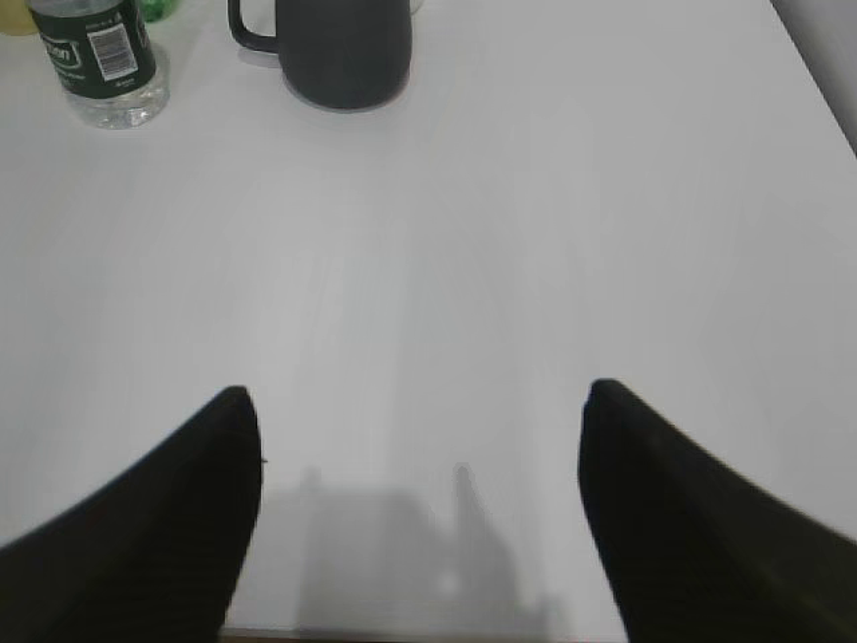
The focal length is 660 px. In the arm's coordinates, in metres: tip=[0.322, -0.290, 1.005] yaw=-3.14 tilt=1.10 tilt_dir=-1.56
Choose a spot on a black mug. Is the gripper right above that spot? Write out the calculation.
Black mug: at (343, 50)
Going straight down, the gripper lands at: (425, 641)
Error right in the picture ≈ -0.045 m
Error up in the picture ≈ 0.307 m
Picture right, in the arm's axes = (cos(yaw), sin(yaw)) = (cos(-3.14), sin(-3.14)) = (-1.000, -0.002)
Picture up, in the arm's axes = (-sin(yaw), cos(yaw)) = (0.002, -1.000)
Move = error right × picture right + error up × picture up = -0.045 × (-1.000, -0.002) + 0.307 × (0.002, -1.000) = (0.046, -0.307) m
New position = tip + move = (0.322, -0.290) + (0.046, -0.307) = (0.368, -0.597) m
Distance to move = √(0.046² + (-0.307)²) = 0.310 m
Lined up (within 0.02 m)? 0.310 ≥ 0.02, so no
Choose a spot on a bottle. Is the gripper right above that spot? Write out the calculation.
Bottle: at (111, 74)
Going straight down, the gripper lands at: (425, 641)
Error right in the picture ≈ -0.175 m
Error up in the picture ≈ 0.283 m
Picture right, in the arm's axes = (cos(yaw), sin(yaw)) = (cos(-3.14), sin(-3.14)) = (-1.000, -0.002)
Picture up, in the arm's axes = (-sin(yaw), cos(yaw)) = (0.002, -1.000)
Move = error right × picture right + error up × picture up = -0.175 × (-1.000, -0.002) + 0.283 × (0.002, -1.000) = (0.176, -0.283) m
New position = tip + move = (0.322, -0.290) + (0.176, -0.283) = (0.498, -0.573) m
Distance to move = √(0.176² + (-0.283)²) = 0.333 m
Lined up (within 0.02 m)? 0.333 ≥ 0.02, so no
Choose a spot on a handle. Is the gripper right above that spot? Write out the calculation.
Handle: at (260, 43)
Going straight down, the gripper lands at: (425, 641)
Error right in the picture ≈ -0.104 m
Error up in the picture ≈ 0.353 m
Picture right, in the arm's axes = (cos(yaw), sin(yaw)) = (cos(-3.14), sin(-3.14)) = (-1.000, -0.002)
Picture up, in the arm's axes = (-sin(yaw), cos(yaw)) = (0.002, -1.000)
Move = error right × picture right + error up × picture up = -0.104 × (-1.000, -0.002) + 0.353 × (0.002, -1.000) = (0.105, -0.353) m
New position = tip + move = (0.322, -0.290) + (0.105, -0.353) = (0.427, -0.643) m
Distance to move = √(0.105² + (-0.353)²) = 0.368 m
Lined up (within 0.02 m)? 0.368 ≥ 0.02, so no
